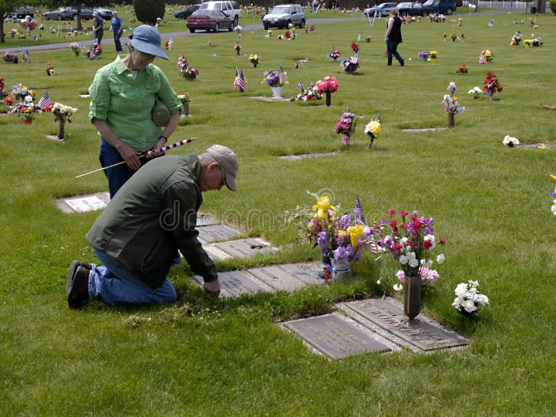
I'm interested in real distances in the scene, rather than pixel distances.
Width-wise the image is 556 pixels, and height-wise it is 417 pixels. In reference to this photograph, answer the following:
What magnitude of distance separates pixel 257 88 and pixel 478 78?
6.91 metres

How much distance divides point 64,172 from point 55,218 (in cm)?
250

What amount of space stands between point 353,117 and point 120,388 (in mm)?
8098

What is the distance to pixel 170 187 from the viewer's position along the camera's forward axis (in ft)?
16.1

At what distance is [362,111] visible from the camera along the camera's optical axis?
1514 cm

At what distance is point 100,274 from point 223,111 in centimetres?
1068

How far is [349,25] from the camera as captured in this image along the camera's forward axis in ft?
179

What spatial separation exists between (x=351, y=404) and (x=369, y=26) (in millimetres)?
51538

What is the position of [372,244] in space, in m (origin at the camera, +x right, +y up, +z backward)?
(0.77, -0.29, -5.71)

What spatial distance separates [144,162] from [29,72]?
72.3ft

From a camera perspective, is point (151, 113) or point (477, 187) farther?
point (477, 187)

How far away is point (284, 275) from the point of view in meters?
6.07

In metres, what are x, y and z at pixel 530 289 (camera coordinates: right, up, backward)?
(1.98, -0.63, -5.50)

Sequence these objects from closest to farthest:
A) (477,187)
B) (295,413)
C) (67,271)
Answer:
(295,413) < (67,271) < (477,187)

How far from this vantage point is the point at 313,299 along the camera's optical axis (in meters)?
5.40

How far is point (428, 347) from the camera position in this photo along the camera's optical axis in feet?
15.3

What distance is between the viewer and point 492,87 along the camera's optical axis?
16.4m

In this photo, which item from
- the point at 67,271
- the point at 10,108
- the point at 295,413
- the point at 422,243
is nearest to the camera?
the point at 295,413

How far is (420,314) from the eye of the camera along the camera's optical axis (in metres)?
5.29

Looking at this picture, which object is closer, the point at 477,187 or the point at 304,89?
the point at 477,187

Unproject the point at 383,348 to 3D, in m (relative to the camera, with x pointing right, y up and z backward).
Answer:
(0.71, -0.94, -4.68)

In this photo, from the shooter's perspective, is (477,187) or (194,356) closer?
(194,356)

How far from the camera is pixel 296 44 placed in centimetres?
3769
